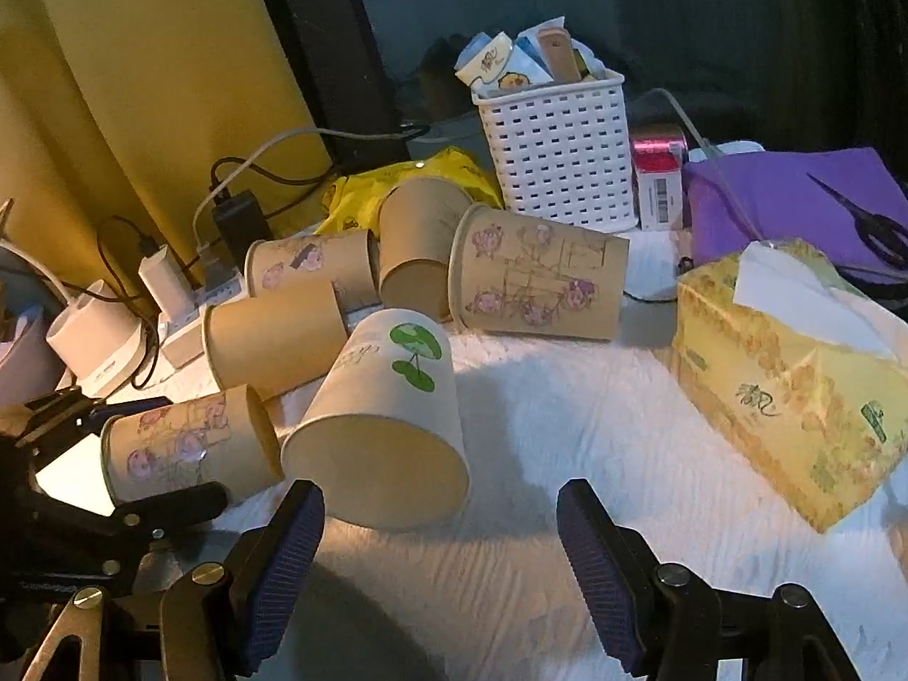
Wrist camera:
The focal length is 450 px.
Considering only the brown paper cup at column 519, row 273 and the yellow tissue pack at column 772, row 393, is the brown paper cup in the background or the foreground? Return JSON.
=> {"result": "the background"}
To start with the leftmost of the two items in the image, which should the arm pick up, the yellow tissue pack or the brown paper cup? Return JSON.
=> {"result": "the brown paper cup"}
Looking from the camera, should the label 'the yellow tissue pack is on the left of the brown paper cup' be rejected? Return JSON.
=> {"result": "yes"}
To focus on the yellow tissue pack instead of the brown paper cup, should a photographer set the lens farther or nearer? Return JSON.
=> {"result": "nearer"}
